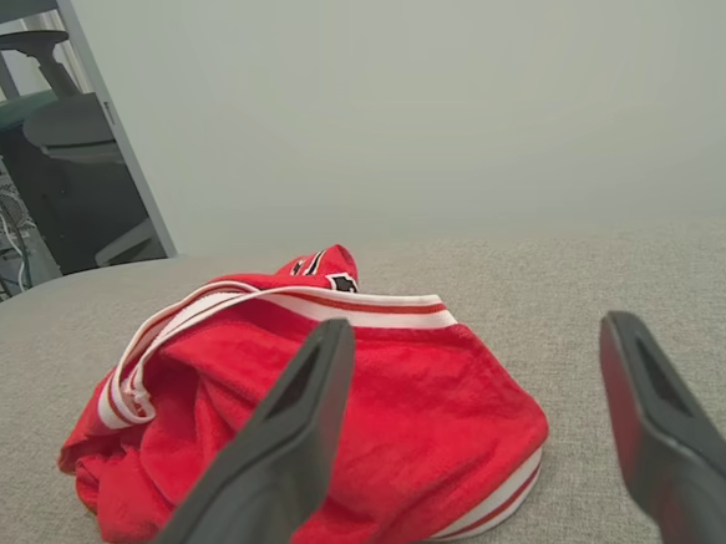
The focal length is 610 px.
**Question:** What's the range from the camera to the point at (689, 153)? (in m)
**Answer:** It's roughly 0.698 m from the lens.

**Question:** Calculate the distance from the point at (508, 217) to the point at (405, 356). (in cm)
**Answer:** The distance is about 60.9 cm.

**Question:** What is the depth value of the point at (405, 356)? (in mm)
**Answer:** The point at (405, 356) sits about 256 mm away.

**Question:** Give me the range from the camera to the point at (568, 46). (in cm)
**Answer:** Somewhere near 70.3 cm.

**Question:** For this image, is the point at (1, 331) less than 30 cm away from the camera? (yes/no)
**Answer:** No.

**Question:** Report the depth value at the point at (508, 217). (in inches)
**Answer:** 32.6 in or so.

